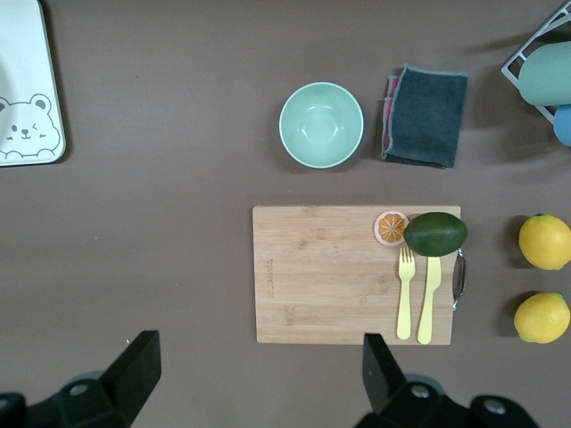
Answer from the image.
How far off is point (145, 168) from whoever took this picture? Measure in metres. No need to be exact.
0.58 metres.
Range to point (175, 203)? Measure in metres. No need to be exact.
0.58 metres.
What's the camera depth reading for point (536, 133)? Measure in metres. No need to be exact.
0.53 metres.
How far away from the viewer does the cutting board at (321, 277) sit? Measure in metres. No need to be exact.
0.57 metres.
